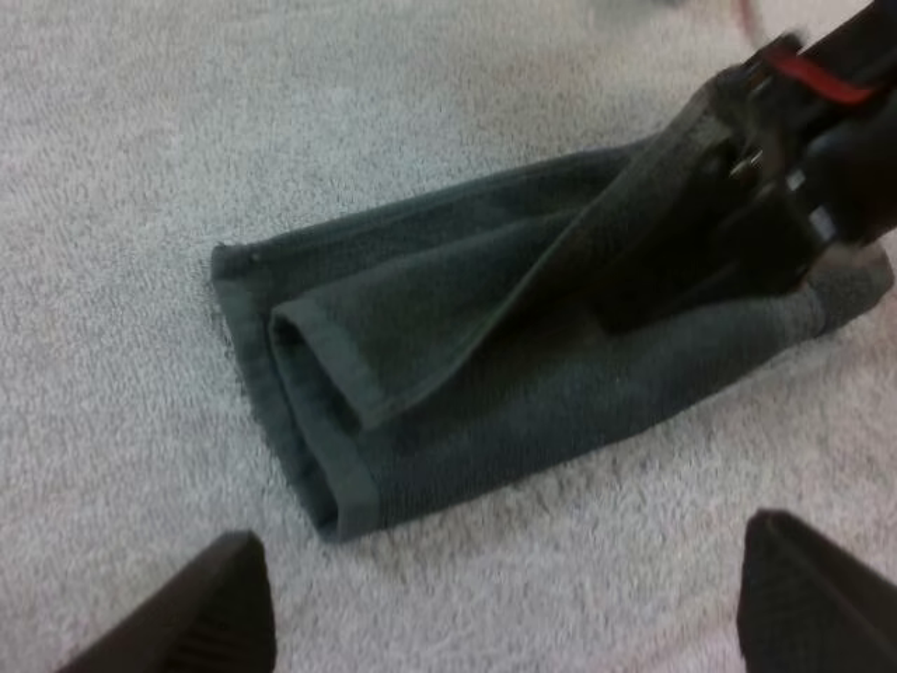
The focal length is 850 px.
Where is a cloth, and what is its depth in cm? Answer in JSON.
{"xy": [428, 358], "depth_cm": 32.0}
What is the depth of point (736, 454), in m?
0.358
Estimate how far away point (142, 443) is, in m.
0.275
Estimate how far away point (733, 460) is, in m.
0.357
